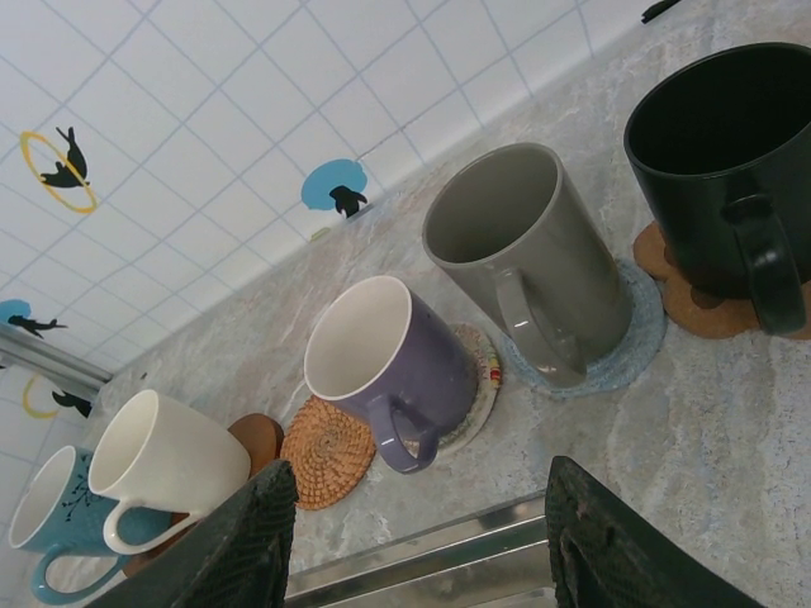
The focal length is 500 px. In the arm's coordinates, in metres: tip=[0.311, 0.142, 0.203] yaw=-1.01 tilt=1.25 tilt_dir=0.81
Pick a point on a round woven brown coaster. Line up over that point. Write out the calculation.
Round woven brown coaster: at (327, 449)
Spot straight below the gripper: below the image
Offset right in the image ~ -0.225 m
Offset up in the image ~ 0.134 m
Image right, in the arm's axes = (cos(yaw), sin(yaw)) = (cos(-1.01), sin(-1.01)) = (0.532, -0.847)
Image up, in the arm's axes = (-sin(yaw), cos(yaw)) = (0.847, 0.532)
Move = offset right * image right + offset up * image up = -0.225 * (0.532, -0.847) + 0.134 * (0.847, 0.532) = (-0.006, 0.262) m
Goal = tip + move = (0.311, 0.142) + (-0.006, 0.262) = (0.305, 0.404) m
Distance to move = sqrt((-0.006)**2 + 0.262**2) = 0.262 m
Lined up already (within 0.02 m)? 0.262 >= 0.02, so no
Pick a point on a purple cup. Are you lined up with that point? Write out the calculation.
Purple cup: at (409, 373)
Spot straight below the gripper: below the image
Offset right in the image ~ -0.090 m
Offset up in the image ~ 0.118 m
Image right, in the arm's axes = (cos(yaw), sin(yaw)) = (cos(-1.01), sin(-1.01)) = (0.532, -0.847)
Image up, in the arm's axes = (-sin(yaw), cos(yaw)) = (0.847, 0.532)
Move = offset right * image right + offset up * image up = -0.090 * (0.532, -0.847) + 0.118 * (0.847, 0.532) = (0.052, 0.139) m
Goal = tip + move = (0.311, 0.142) + (0.052, 0.139) = (0.363, 0.281) m
Distance to move = sqrt(0.052**2 + 0.139**2) = 0.148 m
Lined up (within 0.02 m)? 0.148 >= 0.02, so no
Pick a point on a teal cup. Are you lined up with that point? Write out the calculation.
Teal cup: at (57, 522)
Spot straight below the gripper: below the image
Offset right in the image ~ -0.408 m
Offset up in the image ~ 0.082 m
Image right, in the arm's axes = (cos(yaw), sin(yaw)) = (cos(-1.01), sin(-1.01)) = (0.532, -0.847)
Image up, in the arm's axes = (-sin(yaw), cos(yaw)) = (0.847, 0.532)
Move = offset right * image right + offset up * image up = -0.408 * (0.532, -0.847) + 0.082 * (0.847, 0.532) = (-0.148, 0.389) m
Goal = tip + move = (0.311, 0.142) + (-0.148, 0.389) = (0.163, 0.531) m
Distance to move = sqrt((-0.148)**2 + 0.389**2) = 0.416 m
Lined up (within 0.02 m)? 0.416 >= 0.02, so no
